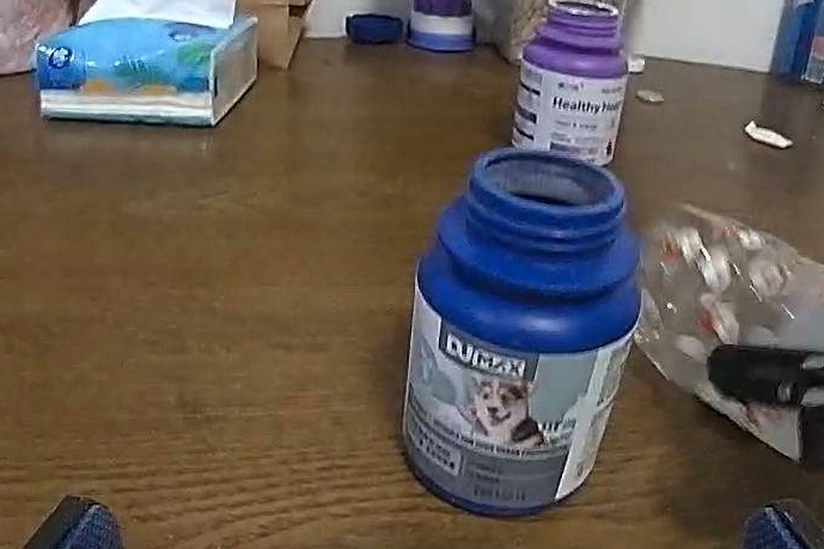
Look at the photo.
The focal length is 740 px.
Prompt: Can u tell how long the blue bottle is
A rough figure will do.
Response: 106mm.

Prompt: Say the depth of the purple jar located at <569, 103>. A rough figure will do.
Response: 401mm.

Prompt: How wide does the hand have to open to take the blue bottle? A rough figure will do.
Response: 58mm.

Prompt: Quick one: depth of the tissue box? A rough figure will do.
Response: 430mm.

